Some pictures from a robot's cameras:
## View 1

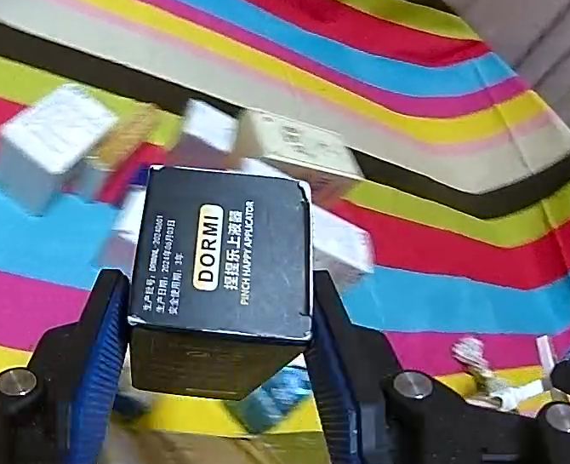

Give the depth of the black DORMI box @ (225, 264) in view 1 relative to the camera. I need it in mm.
108 mm
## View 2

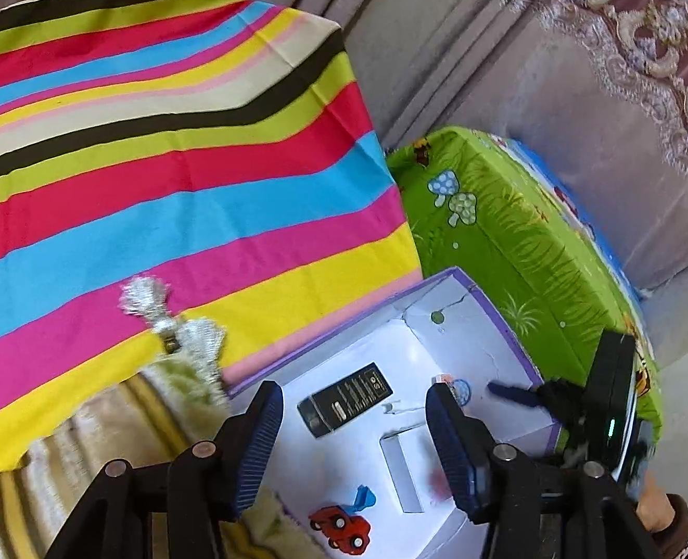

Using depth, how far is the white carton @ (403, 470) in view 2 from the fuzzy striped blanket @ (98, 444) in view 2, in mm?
274 mm
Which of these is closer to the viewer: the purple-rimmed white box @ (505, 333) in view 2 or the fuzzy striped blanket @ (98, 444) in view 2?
The fuzzy striped blanket
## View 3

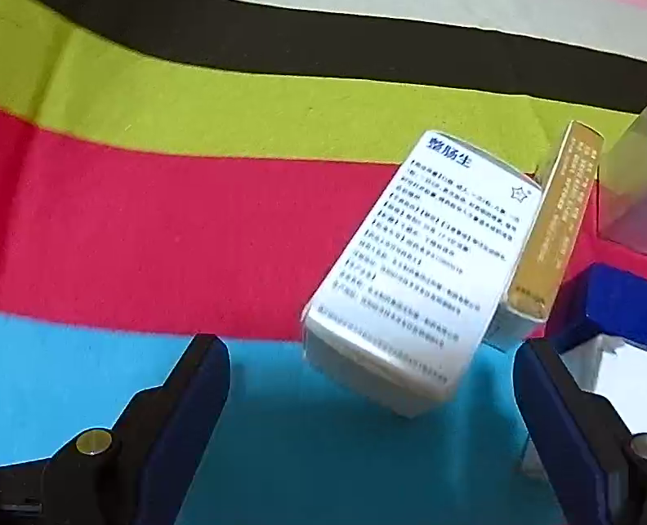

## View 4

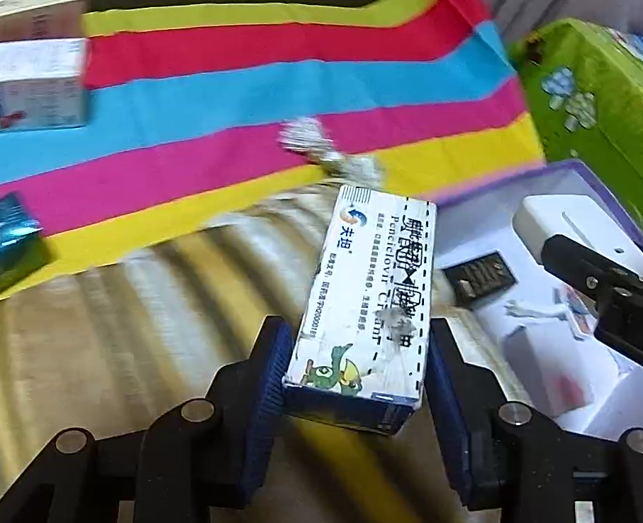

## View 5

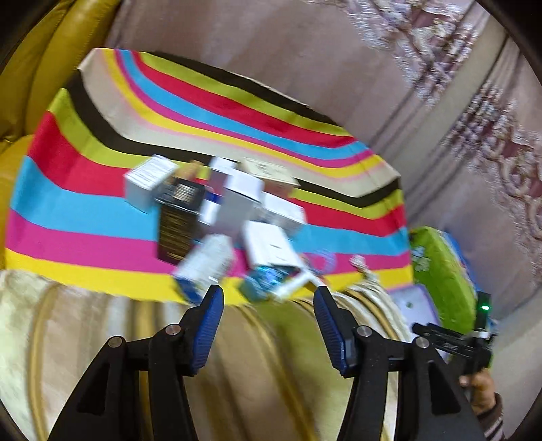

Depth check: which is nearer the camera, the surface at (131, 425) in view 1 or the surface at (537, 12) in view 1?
The surface at (131, 425) in view 1
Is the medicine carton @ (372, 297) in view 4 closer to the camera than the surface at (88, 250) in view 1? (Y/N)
Y
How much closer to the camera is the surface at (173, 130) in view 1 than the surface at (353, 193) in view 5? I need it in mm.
219 mm
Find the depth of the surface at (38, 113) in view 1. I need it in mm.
253 mm
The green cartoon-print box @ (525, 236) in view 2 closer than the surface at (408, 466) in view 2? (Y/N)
N
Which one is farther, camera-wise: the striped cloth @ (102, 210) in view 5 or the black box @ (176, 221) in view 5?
The striped cloth
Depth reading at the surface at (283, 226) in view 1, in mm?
116 mm
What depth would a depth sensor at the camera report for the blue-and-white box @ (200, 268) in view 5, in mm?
180 mm
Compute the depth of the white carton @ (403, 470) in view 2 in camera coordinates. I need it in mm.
271 mm
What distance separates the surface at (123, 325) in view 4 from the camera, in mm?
124 mm
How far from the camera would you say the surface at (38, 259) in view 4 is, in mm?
172 mm
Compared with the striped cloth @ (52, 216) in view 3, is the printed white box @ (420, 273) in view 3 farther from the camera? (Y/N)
N
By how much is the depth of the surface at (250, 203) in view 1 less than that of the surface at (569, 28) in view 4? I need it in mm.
354 mm
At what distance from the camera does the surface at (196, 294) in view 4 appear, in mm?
136 mm
